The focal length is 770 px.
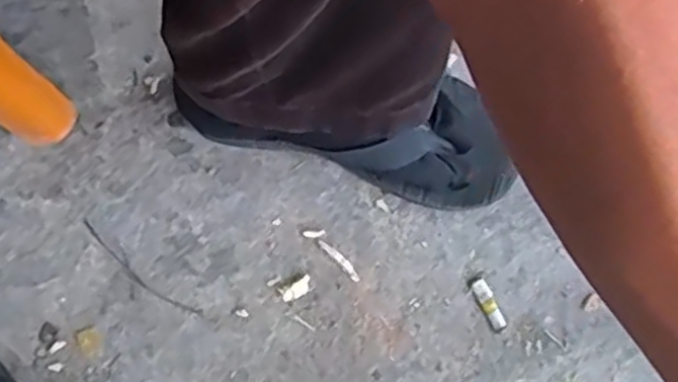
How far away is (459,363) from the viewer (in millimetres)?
600

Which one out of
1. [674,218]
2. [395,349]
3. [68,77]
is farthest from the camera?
[68,77]

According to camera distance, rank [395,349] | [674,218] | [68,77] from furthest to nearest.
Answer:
[68,77], [395,349], [674,218]

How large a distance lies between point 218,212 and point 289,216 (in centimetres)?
6.0

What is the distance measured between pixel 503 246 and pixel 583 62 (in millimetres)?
480

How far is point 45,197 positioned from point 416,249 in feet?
1.02

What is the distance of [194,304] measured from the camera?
2.039ft

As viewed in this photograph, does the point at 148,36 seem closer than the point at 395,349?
No

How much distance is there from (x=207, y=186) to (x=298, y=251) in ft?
0.31

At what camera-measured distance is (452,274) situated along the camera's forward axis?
624 millimetres

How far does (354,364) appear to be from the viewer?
603mm

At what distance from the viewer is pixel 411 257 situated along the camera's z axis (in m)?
0.63

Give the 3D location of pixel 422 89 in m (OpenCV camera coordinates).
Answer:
(0.055, -0.066, 0.502)

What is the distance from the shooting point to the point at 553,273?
623mm

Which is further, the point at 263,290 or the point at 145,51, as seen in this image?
the point at 145,51

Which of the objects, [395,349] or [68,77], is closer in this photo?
[395,349]

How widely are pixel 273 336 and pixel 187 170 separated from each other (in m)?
0.16

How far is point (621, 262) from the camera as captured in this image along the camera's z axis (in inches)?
7.22

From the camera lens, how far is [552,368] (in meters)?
0.59

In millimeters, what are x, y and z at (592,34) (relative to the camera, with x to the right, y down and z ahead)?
(53, -33, 159)

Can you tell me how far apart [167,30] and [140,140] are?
205 millimetres

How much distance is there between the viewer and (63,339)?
2.043 feet

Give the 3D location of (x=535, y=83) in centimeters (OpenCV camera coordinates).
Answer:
(4.6, -2.5, 17.7)
